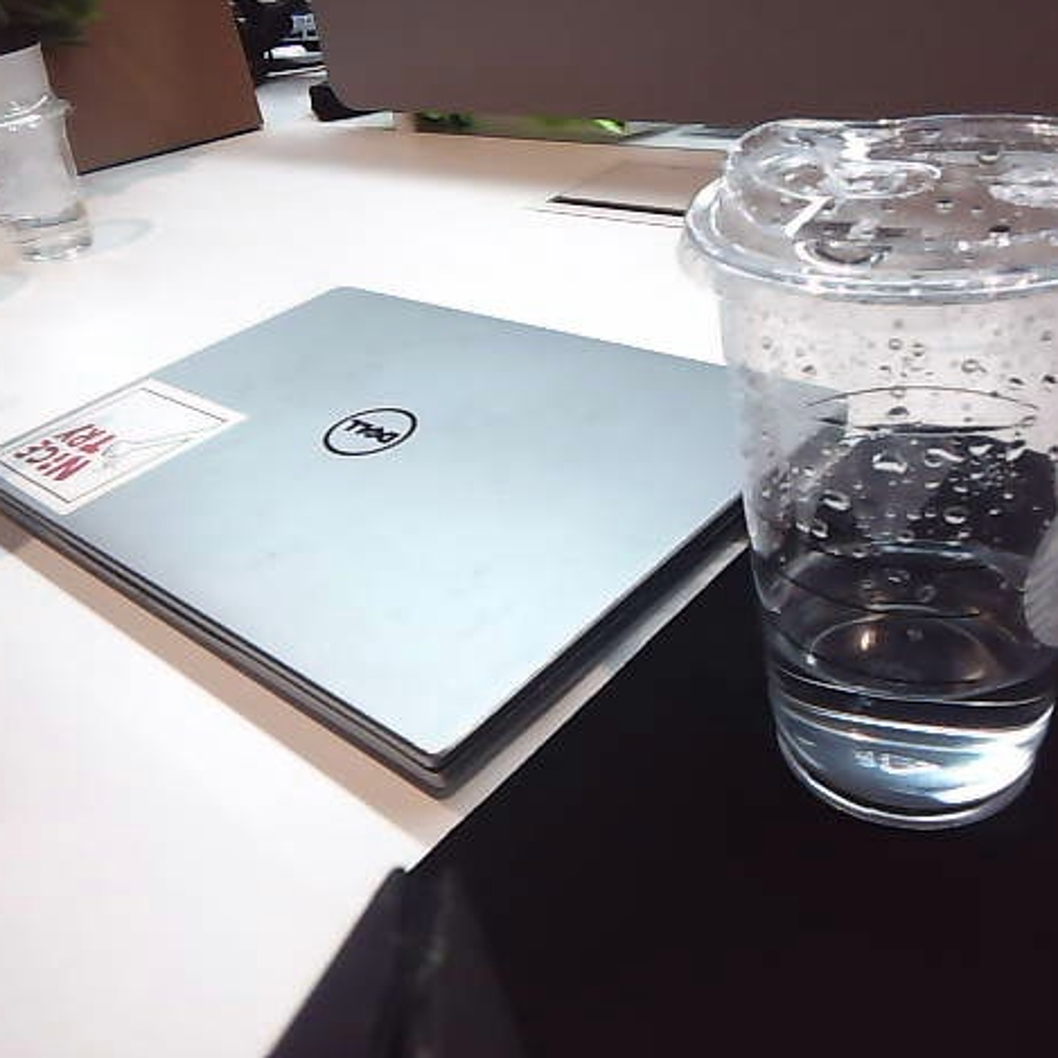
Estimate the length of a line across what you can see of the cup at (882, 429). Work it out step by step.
Actual span ≈ 14.7 cm
Opposite edges: (774, 722), (999, 117)
Span in pixels = √((999 - 774)² + (722 - 117)²) = 645 px
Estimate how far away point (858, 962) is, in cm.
22.1
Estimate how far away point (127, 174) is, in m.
1.02
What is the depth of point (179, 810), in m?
0.29
